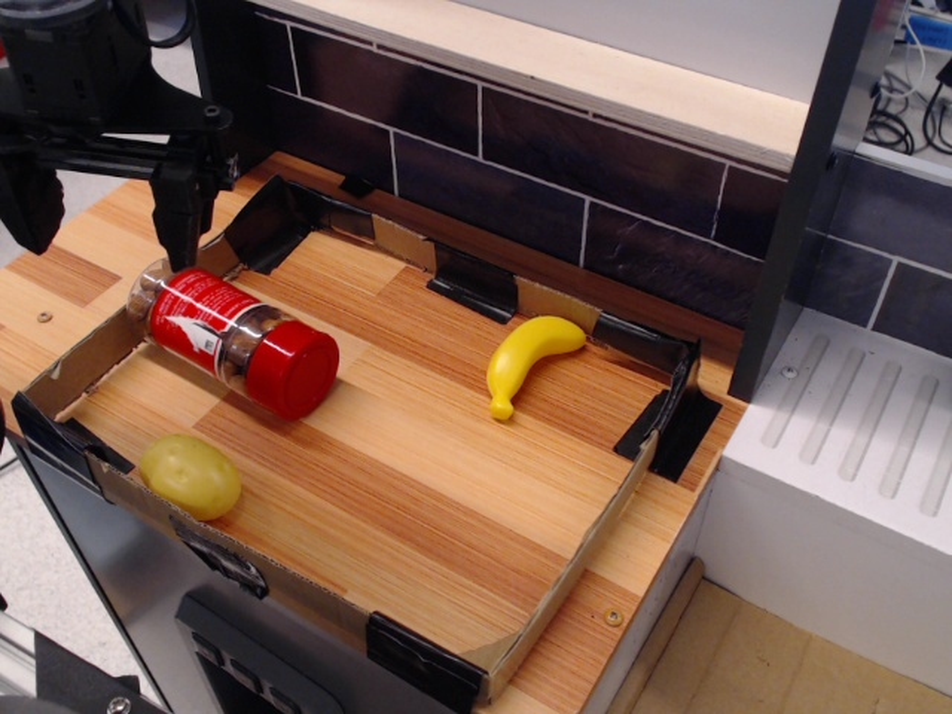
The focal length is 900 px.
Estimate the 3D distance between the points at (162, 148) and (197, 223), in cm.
2.8
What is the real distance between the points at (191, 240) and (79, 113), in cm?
5.8
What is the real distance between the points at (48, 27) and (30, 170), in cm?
8.5
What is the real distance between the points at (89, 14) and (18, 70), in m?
0.04
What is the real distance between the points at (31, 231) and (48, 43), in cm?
8.8
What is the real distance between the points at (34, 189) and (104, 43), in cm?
7.7
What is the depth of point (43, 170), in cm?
33.8
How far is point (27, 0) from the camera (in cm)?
25.8
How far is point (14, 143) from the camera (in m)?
0.31
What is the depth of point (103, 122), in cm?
29.4
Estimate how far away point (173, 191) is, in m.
0.31
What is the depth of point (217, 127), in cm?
30.1
